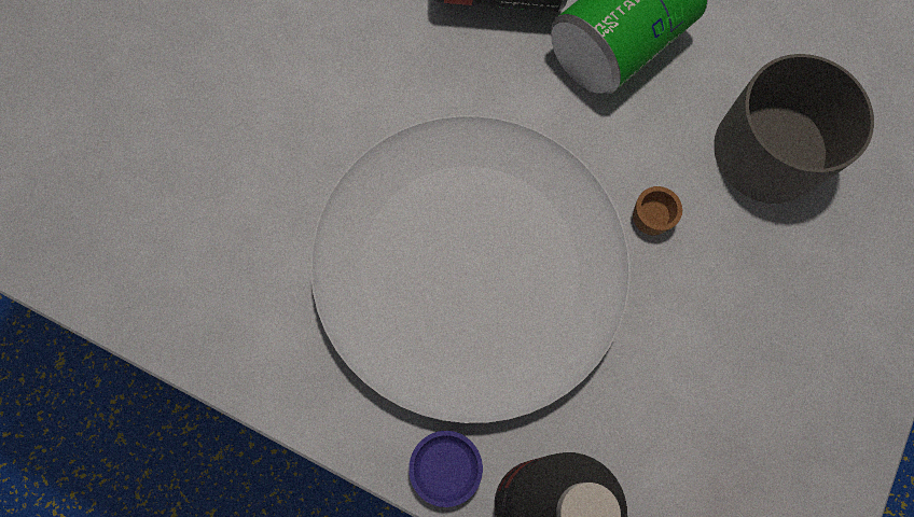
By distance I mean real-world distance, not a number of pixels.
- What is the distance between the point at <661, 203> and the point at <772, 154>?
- Around 9.2 cm
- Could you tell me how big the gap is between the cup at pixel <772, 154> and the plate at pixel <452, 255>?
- Around 10.2 cm
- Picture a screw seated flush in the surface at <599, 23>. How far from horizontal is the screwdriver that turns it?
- Around 88°
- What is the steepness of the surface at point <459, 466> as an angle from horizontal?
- Around 0°
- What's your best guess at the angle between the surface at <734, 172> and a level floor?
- Around 87°
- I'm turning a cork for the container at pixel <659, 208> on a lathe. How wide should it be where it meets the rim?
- Around 2.8 cm
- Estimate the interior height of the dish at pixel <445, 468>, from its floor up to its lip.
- Around 1.0 cm
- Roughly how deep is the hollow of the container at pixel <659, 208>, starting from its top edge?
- Around 1.5 cm
